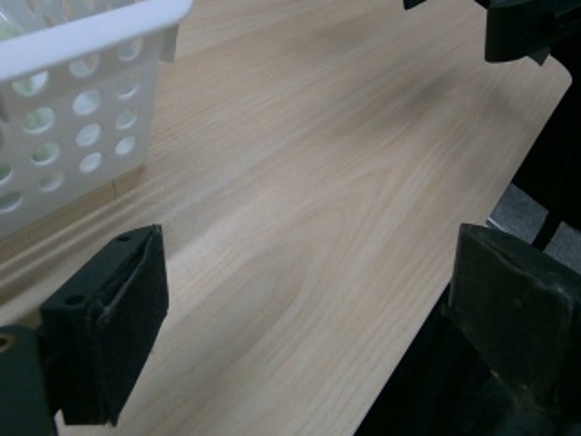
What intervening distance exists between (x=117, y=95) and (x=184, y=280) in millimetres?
72

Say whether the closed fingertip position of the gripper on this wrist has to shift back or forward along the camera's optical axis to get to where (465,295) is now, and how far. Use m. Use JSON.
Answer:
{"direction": "back", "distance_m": 0.025}

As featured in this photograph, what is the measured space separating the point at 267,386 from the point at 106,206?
9.6 centimetres

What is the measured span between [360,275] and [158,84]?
144 mm

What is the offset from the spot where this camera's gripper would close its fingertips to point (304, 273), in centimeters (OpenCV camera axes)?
(0.0, 1.7, 6.2)

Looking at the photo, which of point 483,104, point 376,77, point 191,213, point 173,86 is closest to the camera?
point 191,213

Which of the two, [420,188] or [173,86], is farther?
[420,188]

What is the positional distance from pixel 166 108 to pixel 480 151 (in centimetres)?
20.9

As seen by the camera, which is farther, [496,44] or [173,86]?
[173,86]

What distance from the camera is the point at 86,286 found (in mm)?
67

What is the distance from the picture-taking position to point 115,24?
0.096 metres

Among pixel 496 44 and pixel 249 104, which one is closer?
pixel 496 44

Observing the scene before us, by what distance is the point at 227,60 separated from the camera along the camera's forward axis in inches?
9.34

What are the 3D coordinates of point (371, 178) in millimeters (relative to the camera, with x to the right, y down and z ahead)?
(45, -22, 224)

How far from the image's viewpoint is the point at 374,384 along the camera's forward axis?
159 millimetres

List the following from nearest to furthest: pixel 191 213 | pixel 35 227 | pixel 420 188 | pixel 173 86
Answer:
pixel 35 227
pixel 191 213
pixel 173 86
pixel 420 188

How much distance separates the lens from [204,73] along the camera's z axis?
224mm

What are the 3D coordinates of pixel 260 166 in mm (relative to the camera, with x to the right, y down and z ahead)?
(-15, -26, 201)

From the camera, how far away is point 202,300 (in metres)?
0.153

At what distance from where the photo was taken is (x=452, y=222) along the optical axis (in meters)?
0.227

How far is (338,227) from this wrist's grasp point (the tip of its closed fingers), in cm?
8.5

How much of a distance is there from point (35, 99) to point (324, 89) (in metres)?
0.184

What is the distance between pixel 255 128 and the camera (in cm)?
21.4

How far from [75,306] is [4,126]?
0.069 metres

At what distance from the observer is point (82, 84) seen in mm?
111

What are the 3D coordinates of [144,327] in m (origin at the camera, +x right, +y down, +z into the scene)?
(-0.030, 0.023, 0.081)

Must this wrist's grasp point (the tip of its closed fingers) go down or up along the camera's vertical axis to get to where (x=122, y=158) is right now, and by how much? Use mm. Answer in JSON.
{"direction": "up", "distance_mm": 31}
